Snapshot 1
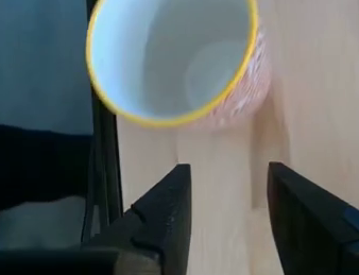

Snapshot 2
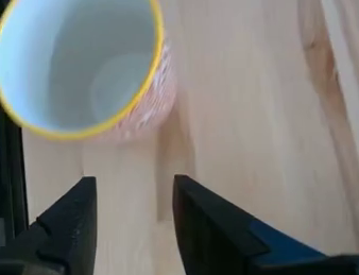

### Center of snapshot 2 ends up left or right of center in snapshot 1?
Right

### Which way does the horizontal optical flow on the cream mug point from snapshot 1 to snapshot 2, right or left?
Left

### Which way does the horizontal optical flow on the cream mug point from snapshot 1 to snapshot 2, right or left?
Left

